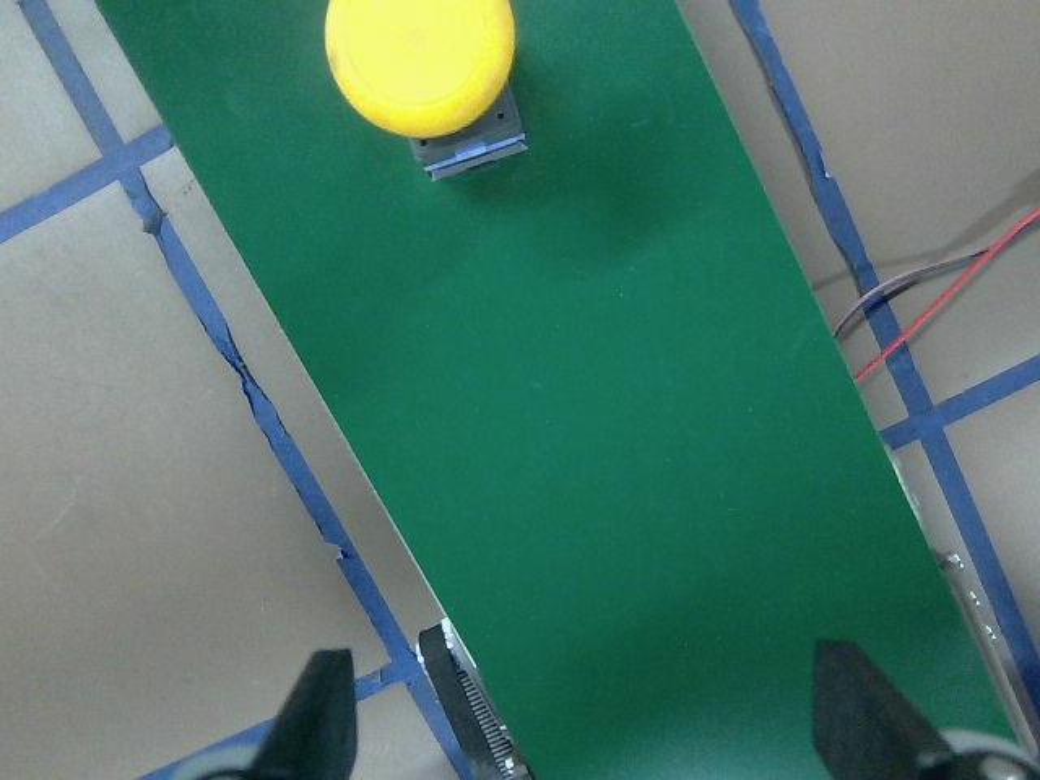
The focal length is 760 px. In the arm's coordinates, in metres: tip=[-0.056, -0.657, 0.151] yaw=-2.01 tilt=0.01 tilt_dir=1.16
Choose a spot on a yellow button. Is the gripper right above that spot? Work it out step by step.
Yellow button: at (420, 62)
Where the gripper would land: (564, 542)
Gap right in the picture: about -0.030 m
Gap up in the picture: about 0.125 m
Picture right, in the arm's axes = (cos(yaw), sin(yaw)) = (cos(-2.01), sin(-2.01)) = (-0.425, -0.905)
Picture up, in the arm's axes = (-sin(yaw), cos(yaw)) = (0.905, -0.425)
Move = gap right * picture right + gap up * picture up = -0.030 * (-0.425, -0.905) + 0.125 * (0.905, -0.425) = (0.126, -0.026) m
Target = tip + move = (-0.056, -0.657) + (0.126, -0.026) = (0.070, -0.683) m
Length of the move = sqrt(0.126^2 + (-0.026)^2) = 0.129 m
Lined up (within 0.02 m)? 0.129 >= 0.02, so no
